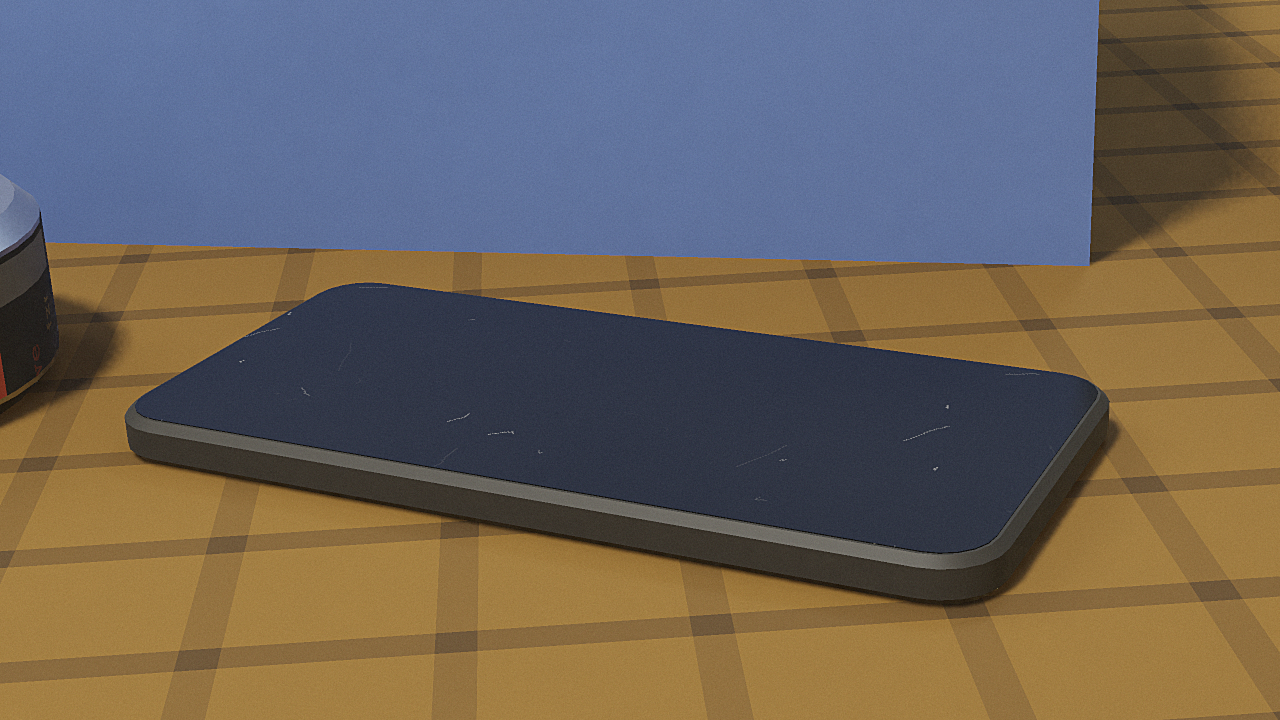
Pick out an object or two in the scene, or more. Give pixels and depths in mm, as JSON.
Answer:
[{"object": "phone", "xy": [643, 435], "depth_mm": 355}]

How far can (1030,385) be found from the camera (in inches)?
14.49

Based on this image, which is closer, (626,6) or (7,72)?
(626,6)

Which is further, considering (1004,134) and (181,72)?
(181,72)

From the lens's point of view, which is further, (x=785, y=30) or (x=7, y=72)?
(x=7, y=72)

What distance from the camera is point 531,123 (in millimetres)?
459

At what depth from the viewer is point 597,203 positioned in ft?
1.517

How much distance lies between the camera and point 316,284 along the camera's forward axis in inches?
17.98

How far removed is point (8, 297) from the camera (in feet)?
1.277

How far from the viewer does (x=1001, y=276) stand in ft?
1.455

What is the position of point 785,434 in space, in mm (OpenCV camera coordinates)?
(24, 12, 353)

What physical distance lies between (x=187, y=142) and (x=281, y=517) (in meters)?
0.150

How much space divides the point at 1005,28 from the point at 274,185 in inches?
6.36

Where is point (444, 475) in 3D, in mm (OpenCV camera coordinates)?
(-31, 18, 345)

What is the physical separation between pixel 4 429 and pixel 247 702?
0.117m

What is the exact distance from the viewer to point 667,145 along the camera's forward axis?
455mm

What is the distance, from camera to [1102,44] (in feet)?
2.042
